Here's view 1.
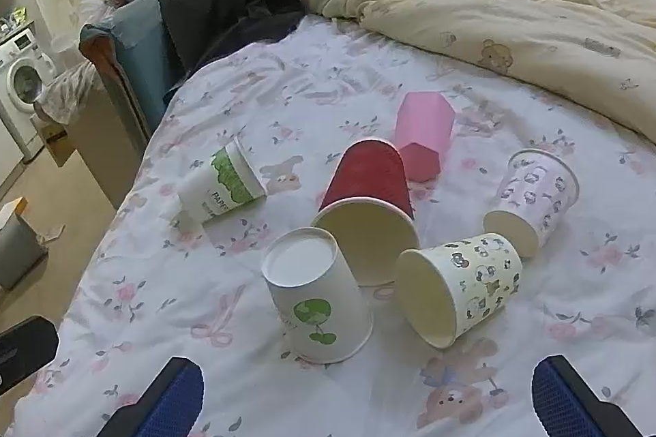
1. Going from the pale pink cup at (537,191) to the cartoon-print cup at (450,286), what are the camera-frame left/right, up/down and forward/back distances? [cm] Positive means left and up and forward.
(8.5, -6.8, -6.2)
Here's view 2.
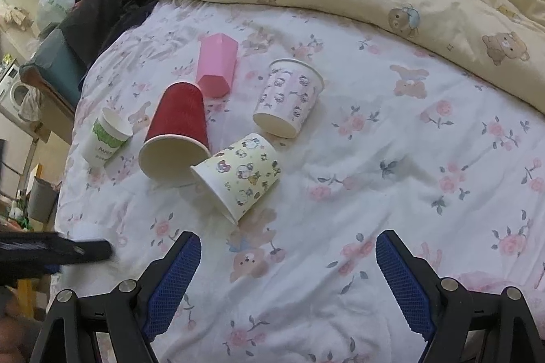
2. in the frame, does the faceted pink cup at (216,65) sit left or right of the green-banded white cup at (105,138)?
right
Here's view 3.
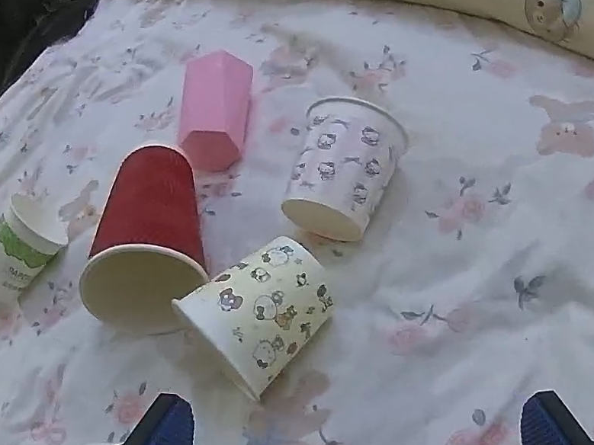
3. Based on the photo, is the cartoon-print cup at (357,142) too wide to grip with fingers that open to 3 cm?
yes
